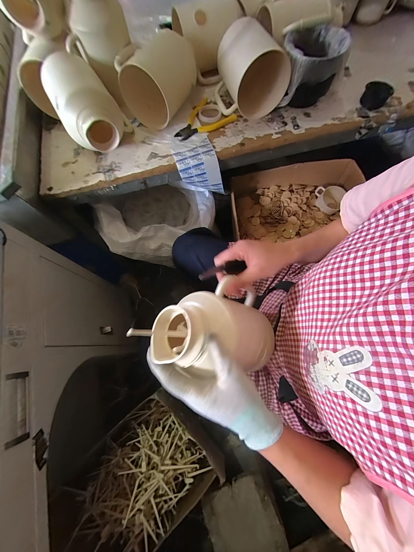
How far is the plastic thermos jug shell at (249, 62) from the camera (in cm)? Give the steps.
Opposite edges: (231, 25), (276, 107)
Real size ~ 24.3 cm
Apparent size = sqrt((276 - 231)**2 + (107 - 25)**2) = 94 px
Focal length ~ 200 px
Depth = focal length * real size / apparent size = 200 * 24.3 / 94 = 51.7 cm
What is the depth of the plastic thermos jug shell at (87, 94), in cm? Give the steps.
Opposite edges: (50, 54), (114, 149)
Real size ~ 28.4 cm
Apparent size = sqrt((114 - 50)**2 + (149 - 54)**2) = 115 px
Depth = focal length * real size / apparent size = 200 * 28.4 / 115 = 49.4 cm
